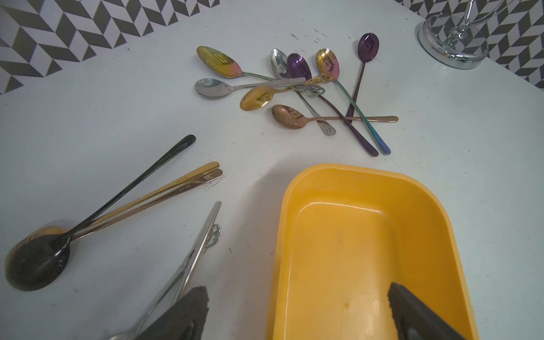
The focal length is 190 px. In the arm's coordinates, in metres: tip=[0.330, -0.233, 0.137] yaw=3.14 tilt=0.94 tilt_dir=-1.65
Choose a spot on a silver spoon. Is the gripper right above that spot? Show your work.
Silver spoon: pixel (210, 87)
Spot straight below the gripper: (275, 285)
Gap right in the picture ≈ -0.109 m
Gap up in the picture ≈ 0.266 m
Picture right, in the arm's axes = (cos(yaw), sin(yaw)) = (cos(3.14), sin(3.14)) = (-1.000, 0.002)
Picture up, in the arm's axes = (-sin(yaw), cos(yaw)) = (-0.002, -1.000)
Move = gap right · picture right + gap up · picture up = -0.109 · (-1.000, 0.002) + 0.266 · (-0.002, -1.000) = (0.108, -0.266) m
New position = tip + move = (0.330, -0.233) + (0.108, -0.266) = (0.438, -0.499) m
Distance to move = √(0.108² + (-0.266)²) = 0.287 m
Lined up (within 0.02 m)? 0.287 ≥ 0.02, so no
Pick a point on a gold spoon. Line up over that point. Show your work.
Gold spoon: pixel (286, 115)
Spot straight below the gripper: (275, 285)
Gap right in the picture ≈ 0.012 m
Gap up in the picture ≈ 0.213 m
Picture right, in the arm's axes = (cos(yaw), sin(yaw)) = (cos(3.14), sin(3.14)) = (-1.000, 0.002)
Picture up, in the arm's axes = (-sin(yaw), cos(yaw)) = (-0.002, -1.000)
Move = gap right · picture right + gap up · picture up = 0.012 · (-1.000, 0.002) + 0.213 · (-0.002, -1.000) = (-0.012, -0.213) m
New position = tip + move = (0.330, -0.233) + (-0.012, -0.213) = (0.318, -0.446) m
Distance to move = √((-0.012)² + (-0.213)²) = 0.213 m
Lined up to begin with (within 0.02 m)? 0.213 ≥ 0.02, so no
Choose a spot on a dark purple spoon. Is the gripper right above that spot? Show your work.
Dark purple spoon: pixel (369, 43)
Spot straight below the gripper: (275, 285)
Gap right in the picture ≈ 0.176 m
Gap up in the picture ≈ 0.397 m
Picture right, in the arm's axes = (cos(yaw), sin(yaw)) = (cos(3.14), sin(3.14)) = (-1.000, 0.002)
Picture up, in the arm's axes = (-sin(yaw), cos(yaw)) = (-0.002, -1.000)
Move = gap right · picture right + gap up · picture up = 0.176 · (-1.000, 0.002) + 0.397 · (-0.002, -1.000) = (-0.177, -0.397) m
New position = tip + move = (0.330, -0.233) + (-0.177, -0.397) = (0.153, -0.630) m
Distance to move = √((-0.177)² + (-0.397)²) = 0.435 m
Lined up (within 0.02 m)? 0.435 ≥ 0.02, so no
